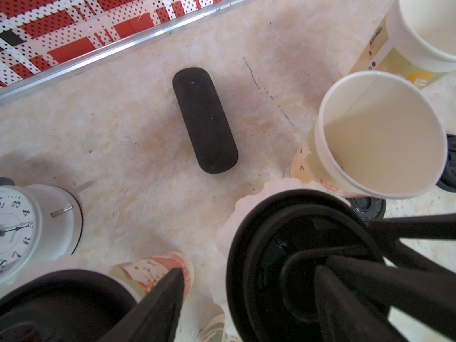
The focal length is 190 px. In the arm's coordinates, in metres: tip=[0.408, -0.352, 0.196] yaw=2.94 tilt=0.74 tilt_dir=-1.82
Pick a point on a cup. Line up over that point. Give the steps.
Cup: pixel (414, 46)
Spot straight below the gripper: (247, 277)
Offset right in the picture ≈ 0.138 m
Offset up in the picture ≈ 0.155 m
Picture right, in the arm's axes = (cos(yaw), sin(yaw)) = (cos(2.94), sin(2.94)) = (-0.980, 0.200)
Picture up, in the arm's axes = (-sin(yaw), cos(yaw)) = (-0.200, -0.980)
Move = offset right * picture right + offset up * picture up = 0.138 * (-0.980, 0.200) + 0.155 * (-0.200, -0.980) = (-0.166, -0.124) m
Goal = tip + move = (0.408, -0.352) + (-0.166, -0.124) = (0.242, -0.476) m
Distance to move = sqrt((-0.166)^2 + (-0.124)^2) = 0.207 m
Already lined up (within 0.02 m)? 0.207 >= 0.02, so no
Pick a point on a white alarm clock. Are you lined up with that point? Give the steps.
White alarm clock: pixel (25, 220)
Spot straight below the gripper: (247, 277)
Offset right in the picture ≈ -0.256 m
Offset up in the picture ≈ 0.031 m
Picture right, in the arm's axes = (cos(yaw), sin(yaw)) = (cos(2.94), sin(2.94)) = (-0.980, 0.200)
Picture up, in the arm's axes = (-sin(yaw), cos(yaw)) = (-0.200, -0.980)
Move = offset right * picture right + offset up * picture up = -0.256 * (-0.980, 0.200) + 0.031 * (-0.200, -0.980) = (0.245, -0.082) m
Goal = tip + move = (0.408, -0.352) + (0.245, -0.082) = (0.653, -0.434) m
Distance to move = sqrt(0.245^2 + (-0.082)^2) = 0.258 m
Lined up (within 0.02 m)? 0.258 >= 0.02, so no
